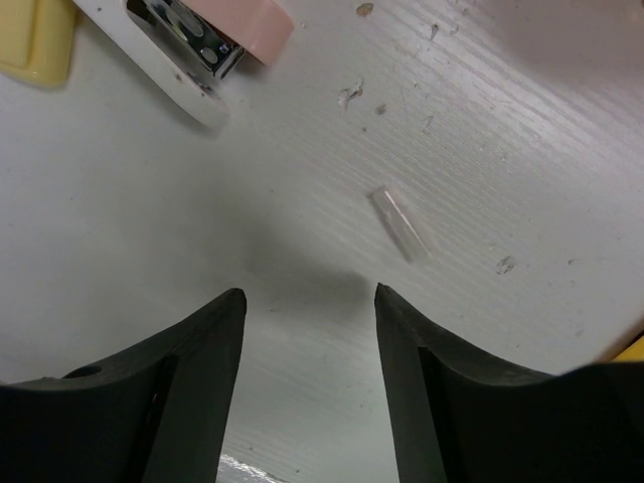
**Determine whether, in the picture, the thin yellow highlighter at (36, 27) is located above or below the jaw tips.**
above

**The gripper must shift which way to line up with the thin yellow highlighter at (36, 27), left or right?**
left

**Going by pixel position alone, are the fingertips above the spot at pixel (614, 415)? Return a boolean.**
true

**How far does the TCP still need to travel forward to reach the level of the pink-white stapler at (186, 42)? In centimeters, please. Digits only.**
3.9

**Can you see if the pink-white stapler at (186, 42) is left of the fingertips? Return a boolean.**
true

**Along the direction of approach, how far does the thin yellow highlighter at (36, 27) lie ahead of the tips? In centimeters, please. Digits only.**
4.8

